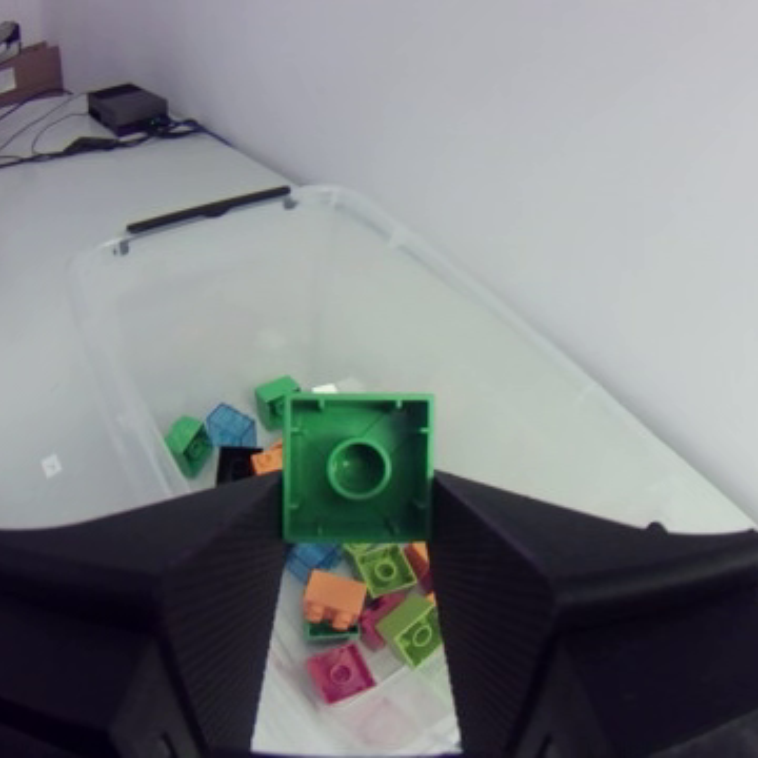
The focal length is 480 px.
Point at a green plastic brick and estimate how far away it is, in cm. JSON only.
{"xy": [356, 474], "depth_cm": 10.4}
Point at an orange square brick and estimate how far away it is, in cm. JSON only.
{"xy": [333, 592], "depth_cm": 23.6}
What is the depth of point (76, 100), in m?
0.978
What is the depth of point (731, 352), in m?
0.349
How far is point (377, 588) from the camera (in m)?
0.272
